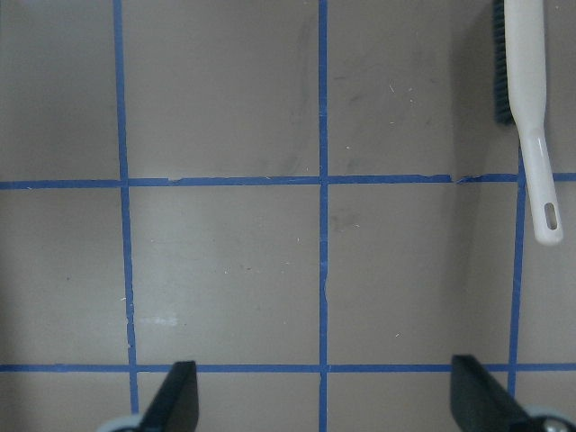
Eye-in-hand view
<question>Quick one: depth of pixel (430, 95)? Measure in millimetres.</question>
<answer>493 mm</answer>
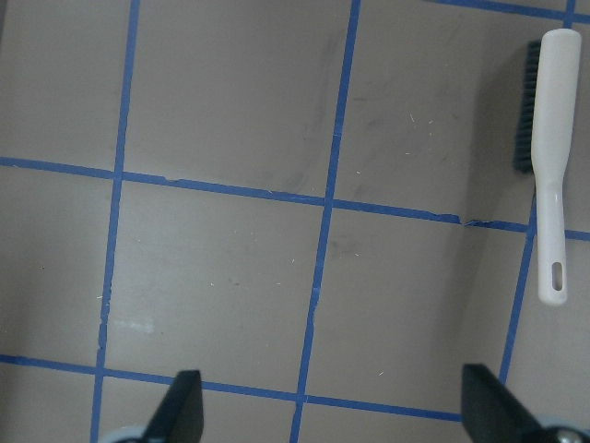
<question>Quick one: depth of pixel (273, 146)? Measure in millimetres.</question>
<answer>488 mm</answer>
